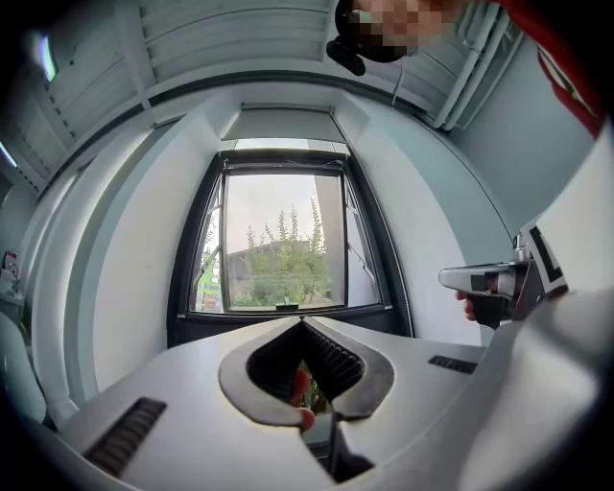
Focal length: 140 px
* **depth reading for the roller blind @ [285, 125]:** 76.4 cm.
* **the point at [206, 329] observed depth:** 34.7 cm.
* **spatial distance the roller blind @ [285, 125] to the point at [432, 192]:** 90.7 cm.
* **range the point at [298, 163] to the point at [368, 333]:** 79.9 cm.
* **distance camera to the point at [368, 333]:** 7.7 cm.
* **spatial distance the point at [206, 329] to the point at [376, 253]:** 62.3 cm.
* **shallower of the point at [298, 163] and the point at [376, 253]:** The point at [376, 253].
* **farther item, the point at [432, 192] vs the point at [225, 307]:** The point at [225, 307].
